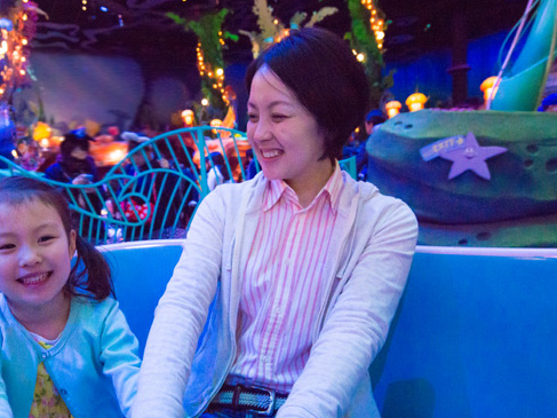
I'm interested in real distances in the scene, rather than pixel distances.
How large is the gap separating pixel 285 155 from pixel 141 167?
5.24 meters

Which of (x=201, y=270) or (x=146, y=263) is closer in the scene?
(x=201, y=270)

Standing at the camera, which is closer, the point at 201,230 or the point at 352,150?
the point at 201,230

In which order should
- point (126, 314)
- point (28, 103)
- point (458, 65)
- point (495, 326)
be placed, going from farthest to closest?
point (458, 65) > point (28, 103) > point (126, 314) > point (495, 326)

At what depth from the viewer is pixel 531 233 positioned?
7.28 feet

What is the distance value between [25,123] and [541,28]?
20.7ft

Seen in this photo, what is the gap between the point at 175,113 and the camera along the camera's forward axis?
30.7 feet

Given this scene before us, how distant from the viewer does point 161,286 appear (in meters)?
1.15

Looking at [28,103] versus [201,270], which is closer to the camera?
[201,270]

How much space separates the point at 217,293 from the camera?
85cm

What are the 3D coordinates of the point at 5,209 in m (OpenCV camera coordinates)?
(-0.40, 0.00, 0.68)

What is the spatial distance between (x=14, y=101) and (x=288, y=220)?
6.02m

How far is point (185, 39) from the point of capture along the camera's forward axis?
9.08 metres

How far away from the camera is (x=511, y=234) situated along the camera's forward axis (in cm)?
223

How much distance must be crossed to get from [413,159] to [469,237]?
40 centimetres

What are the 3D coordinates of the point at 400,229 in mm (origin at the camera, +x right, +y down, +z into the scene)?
(176, 32, 791)

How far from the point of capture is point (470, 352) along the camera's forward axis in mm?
908

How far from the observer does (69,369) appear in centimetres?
72

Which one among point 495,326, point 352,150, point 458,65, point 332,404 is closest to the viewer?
point 332,404

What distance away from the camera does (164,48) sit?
30.1 feet

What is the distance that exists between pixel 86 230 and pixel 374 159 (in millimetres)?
1652

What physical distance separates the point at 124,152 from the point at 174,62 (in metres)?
2.13

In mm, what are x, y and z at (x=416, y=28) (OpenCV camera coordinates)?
(2293, -3105, 9251)
